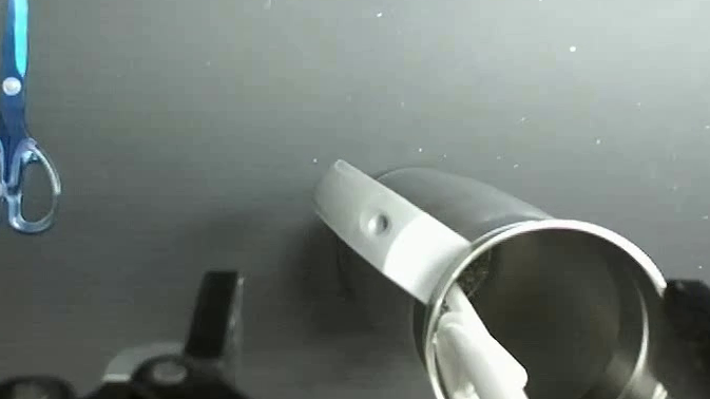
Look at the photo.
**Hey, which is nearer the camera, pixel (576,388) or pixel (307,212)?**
pixel (576,388)

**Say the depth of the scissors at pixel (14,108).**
about 44.9 centimeters

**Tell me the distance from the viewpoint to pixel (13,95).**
about 44.7 centimeters

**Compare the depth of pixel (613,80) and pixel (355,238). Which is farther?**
pixel (613,80)

